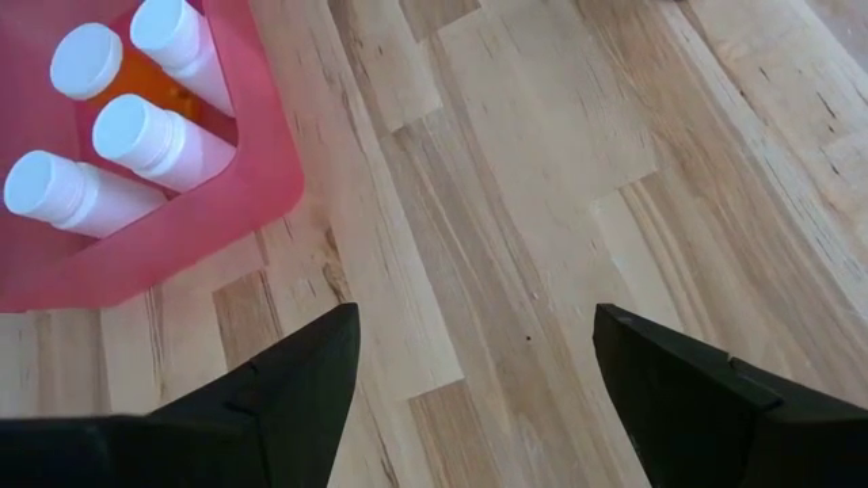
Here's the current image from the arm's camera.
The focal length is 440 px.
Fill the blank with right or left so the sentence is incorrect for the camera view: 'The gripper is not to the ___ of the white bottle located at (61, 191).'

right

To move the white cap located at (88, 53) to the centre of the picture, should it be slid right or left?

right

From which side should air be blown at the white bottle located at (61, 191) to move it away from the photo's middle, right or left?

right

